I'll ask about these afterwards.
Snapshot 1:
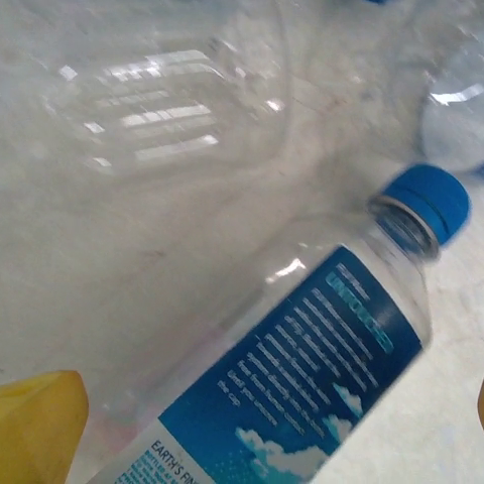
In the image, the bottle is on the right.
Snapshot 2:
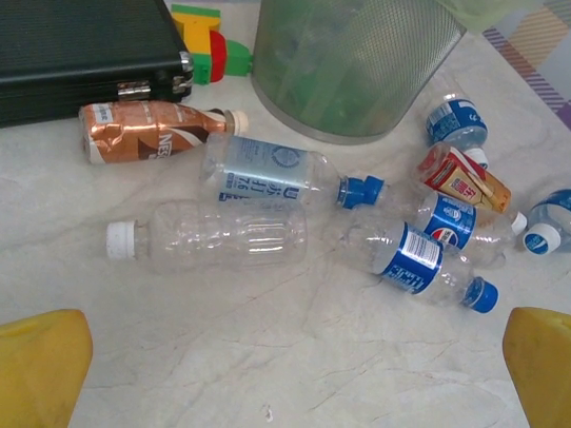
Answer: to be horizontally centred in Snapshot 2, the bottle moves right.
